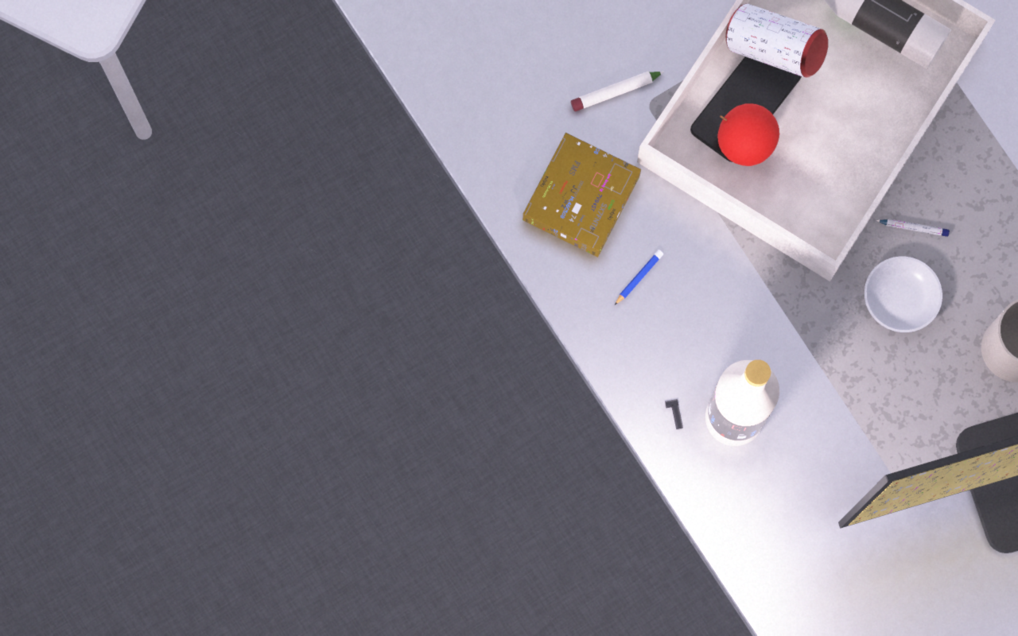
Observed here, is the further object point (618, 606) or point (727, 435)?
point (618, 606)

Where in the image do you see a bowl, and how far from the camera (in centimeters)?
[903, 294], 321.7 centimeters

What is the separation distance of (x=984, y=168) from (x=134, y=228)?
1.543m

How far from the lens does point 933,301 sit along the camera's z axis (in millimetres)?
3206

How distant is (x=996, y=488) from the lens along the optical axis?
124.24 inches

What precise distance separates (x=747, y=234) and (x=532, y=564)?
977 mm

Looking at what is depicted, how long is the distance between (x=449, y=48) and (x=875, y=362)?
703mm

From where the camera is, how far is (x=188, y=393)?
4.081m

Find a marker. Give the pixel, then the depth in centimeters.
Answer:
(614, 90), 326.4 centimeters

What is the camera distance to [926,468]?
265.4 centimetres

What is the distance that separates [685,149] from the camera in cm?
326.0

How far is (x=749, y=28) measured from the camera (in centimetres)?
320.0

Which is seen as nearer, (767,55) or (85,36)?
(767,55)

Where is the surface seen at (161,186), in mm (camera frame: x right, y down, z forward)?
(-588, -223, 4159)

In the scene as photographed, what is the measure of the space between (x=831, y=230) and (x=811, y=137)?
129mm

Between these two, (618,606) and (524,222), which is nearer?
(524,222)

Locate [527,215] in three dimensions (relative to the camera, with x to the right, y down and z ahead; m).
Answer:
(0.024, -0.135, 3.206)

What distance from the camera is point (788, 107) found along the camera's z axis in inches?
128.85

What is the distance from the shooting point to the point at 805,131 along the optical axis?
326.6 centimetres
